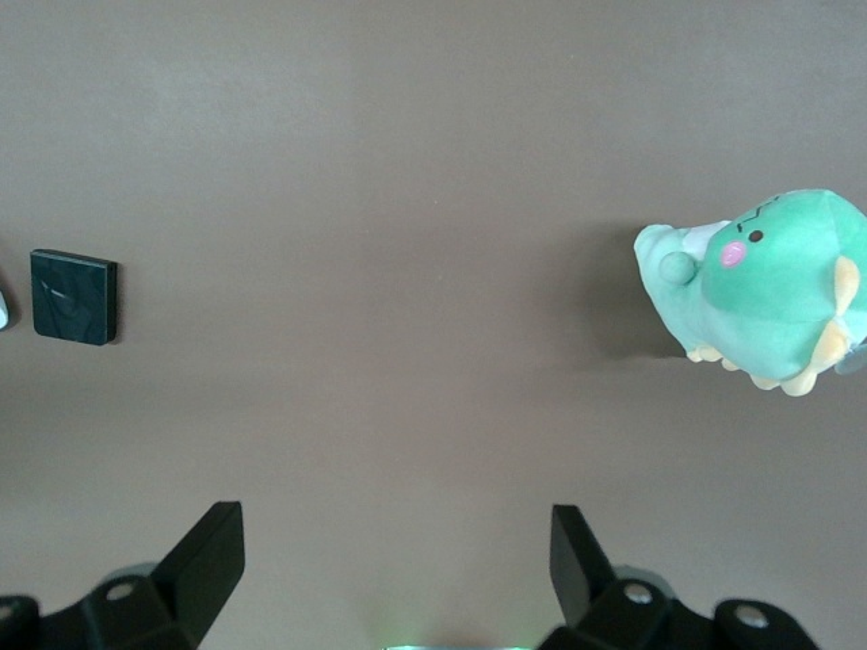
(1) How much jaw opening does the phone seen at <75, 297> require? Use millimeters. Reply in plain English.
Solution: The breadth of the phone seen at <75, 297> is about 79 mm.
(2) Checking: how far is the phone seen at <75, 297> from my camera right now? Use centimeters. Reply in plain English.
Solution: The phone seen at <75, 297> is at a depth of 49.9 cm.
